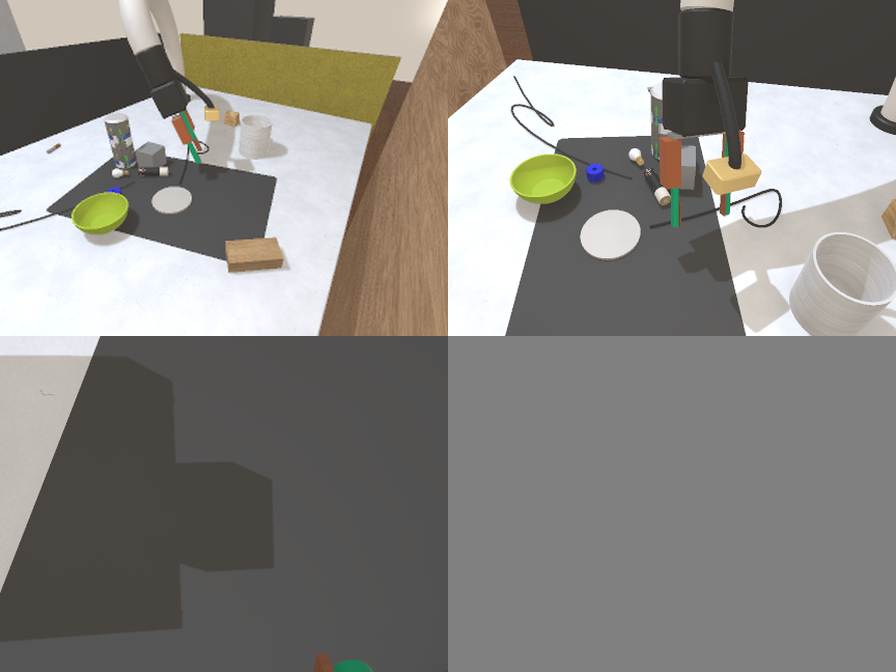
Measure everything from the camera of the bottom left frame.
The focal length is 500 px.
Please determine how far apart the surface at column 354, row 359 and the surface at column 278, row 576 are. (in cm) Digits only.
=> 6.8
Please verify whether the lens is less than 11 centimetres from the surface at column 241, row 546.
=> No
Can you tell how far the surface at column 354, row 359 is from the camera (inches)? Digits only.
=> 6.1
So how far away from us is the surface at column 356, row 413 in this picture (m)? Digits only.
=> 0.154
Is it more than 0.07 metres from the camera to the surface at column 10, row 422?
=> Yes
